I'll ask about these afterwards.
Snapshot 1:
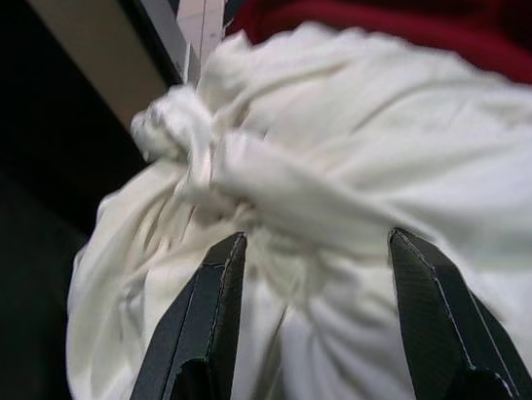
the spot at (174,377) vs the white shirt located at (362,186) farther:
The white shirt located at (362,186)
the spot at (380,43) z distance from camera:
6.0 in
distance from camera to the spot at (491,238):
4.4 in
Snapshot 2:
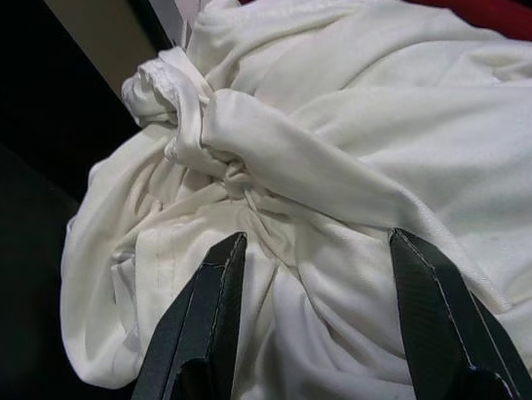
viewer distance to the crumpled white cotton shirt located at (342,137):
4.8 in
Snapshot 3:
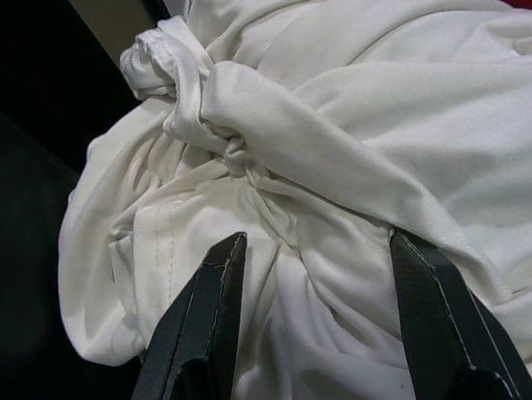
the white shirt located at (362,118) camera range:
4.4 in
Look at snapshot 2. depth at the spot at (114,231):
7.0 in
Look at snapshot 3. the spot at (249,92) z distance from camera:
4.8 in
